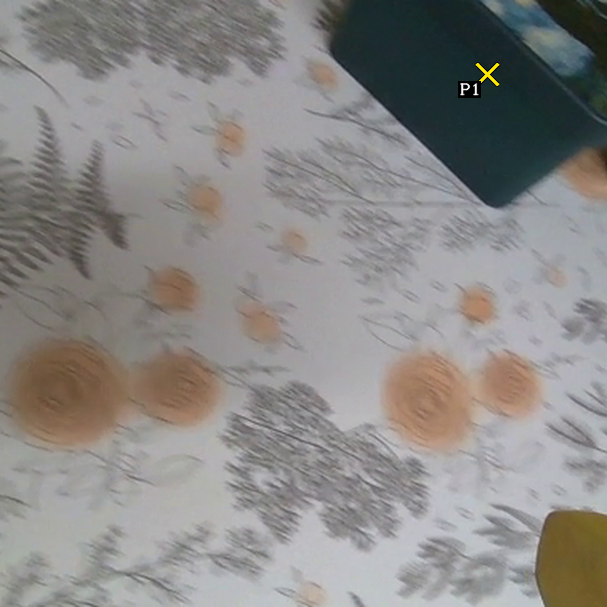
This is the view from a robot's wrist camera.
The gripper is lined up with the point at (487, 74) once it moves 95 mm right and 49 mm up.
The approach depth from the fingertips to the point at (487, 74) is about 206 mm.
